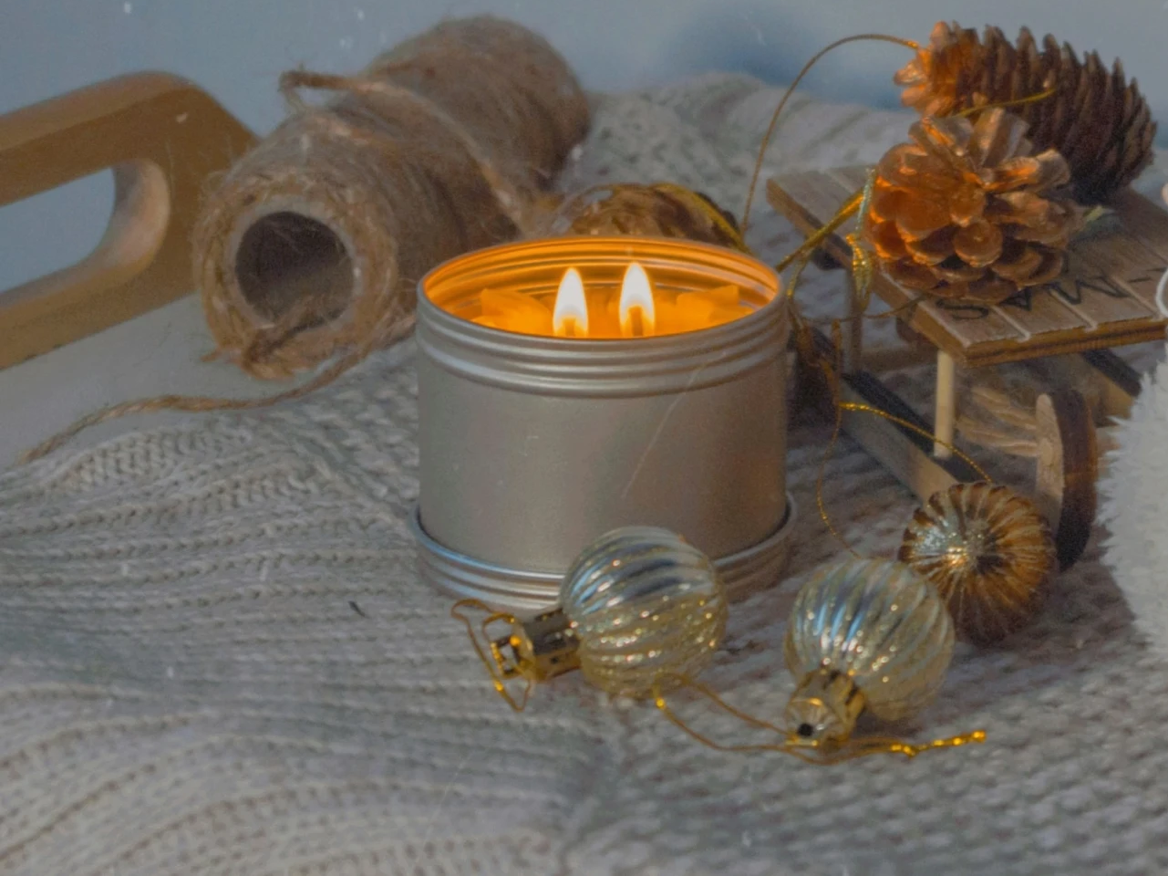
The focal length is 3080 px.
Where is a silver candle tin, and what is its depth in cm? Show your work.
Pixel: (598, 421)
Opposite edges: (422, 453), (786, 391)
Span in the image = √((786 - 422)² + (453 - 391)²) = 369 px
Physical span ≈ 6.4 cm
Distance from the camera = focal length × physical span / span in the image = 3080 × 6.4 / 369 = 53.4 cm
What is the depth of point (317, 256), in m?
0.741
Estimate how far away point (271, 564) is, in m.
0.560
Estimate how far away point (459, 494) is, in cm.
54.0
